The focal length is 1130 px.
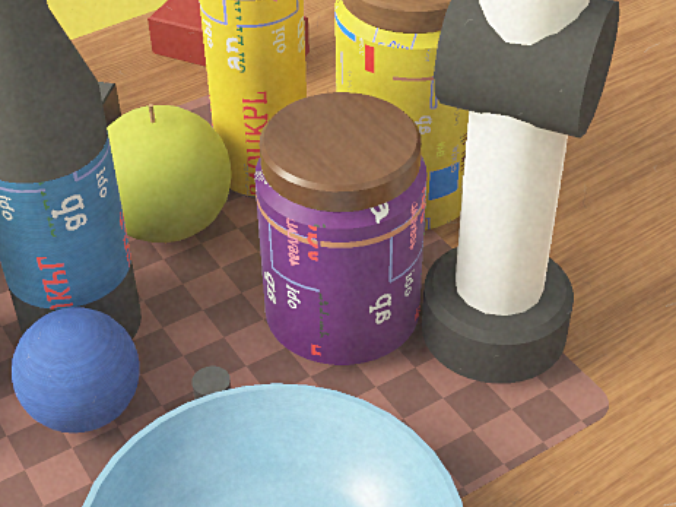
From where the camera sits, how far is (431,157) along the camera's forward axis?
0.581 meters

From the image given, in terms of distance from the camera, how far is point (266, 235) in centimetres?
51.4

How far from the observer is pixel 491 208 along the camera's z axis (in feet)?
1.595

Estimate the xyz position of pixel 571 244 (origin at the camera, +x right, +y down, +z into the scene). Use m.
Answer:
(0.126, -0.005, 0.613)

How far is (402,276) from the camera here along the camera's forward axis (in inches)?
20.46

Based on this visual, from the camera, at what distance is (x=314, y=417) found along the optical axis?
49.5 cm

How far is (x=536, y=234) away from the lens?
1.626 ft

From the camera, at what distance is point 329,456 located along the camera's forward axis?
49.3 centimetres

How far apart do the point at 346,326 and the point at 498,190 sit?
0.327ft

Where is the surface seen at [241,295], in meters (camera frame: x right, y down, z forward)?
(-0.050, 0.022, 0.587)

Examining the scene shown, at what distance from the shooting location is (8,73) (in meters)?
0.448

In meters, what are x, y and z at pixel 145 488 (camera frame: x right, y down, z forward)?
(-0.081, 0.099, 0.474)

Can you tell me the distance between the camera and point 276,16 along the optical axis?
1.851 ft
